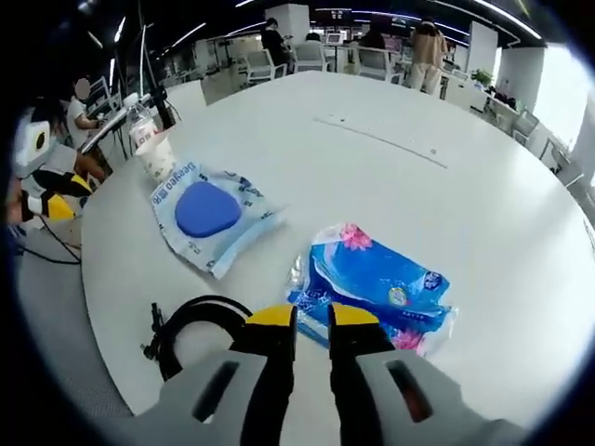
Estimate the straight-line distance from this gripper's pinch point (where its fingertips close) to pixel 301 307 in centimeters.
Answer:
3.2

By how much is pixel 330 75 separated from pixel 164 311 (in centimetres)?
99.6

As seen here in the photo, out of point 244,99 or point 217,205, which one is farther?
point 244,99

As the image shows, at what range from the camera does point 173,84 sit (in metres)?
3.289

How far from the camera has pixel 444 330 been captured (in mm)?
102

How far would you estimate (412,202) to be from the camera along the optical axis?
22.4 cm

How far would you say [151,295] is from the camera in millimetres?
157

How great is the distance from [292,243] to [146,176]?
367 mm

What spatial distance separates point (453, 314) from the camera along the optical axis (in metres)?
0.102

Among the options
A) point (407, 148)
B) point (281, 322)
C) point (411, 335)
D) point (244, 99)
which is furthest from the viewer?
point (244, 99)

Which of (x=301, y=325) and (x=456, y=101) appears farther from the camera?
(x=456, y=101)

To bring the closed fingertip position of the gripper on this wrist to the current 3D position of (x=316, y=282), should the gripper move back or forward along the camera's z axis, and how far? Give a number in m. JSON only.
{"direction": "forward", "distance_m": 0.024}

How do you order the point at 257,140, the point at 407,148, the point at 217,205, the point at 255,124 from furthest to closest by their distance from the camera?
the point at 255,124 → the point at 257,140 → the point at 407,148 → the point at 217,205

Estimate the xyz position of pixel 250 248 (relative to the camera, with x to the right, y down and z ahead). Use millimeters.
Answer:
(-58, 32, 195)

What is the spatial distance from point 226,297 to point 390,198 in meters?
0.215

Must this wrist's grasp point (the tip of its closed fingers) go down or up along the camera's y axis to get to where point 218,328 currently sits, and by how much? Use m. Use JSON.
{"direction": "down", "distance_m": 0.044}

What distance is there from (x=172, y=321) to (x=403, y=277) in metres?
0.222

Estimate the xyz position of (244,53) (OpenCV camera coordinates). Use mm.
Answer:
(-982, -2592, 2188)

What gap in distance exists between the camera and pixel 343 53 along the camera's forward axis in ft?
9.613

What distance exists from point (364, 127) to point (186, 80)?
5.652 meters

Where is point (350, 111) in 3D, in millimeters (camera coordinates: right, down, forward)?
(103, -248, 410)

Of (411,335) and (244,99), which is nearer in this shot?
(411,335)

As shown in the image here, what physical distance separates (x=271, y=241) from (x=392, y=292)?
126 mm

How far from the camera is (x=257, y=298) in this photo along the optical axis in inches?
6.36

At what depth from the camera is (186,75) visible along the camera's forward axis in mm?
3379

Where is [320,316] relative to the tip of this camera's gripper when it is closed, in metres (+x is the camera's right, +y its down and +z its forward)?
(-0.001, 0.024, 0.016)

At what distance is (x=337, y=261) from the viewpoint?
0.171 meters
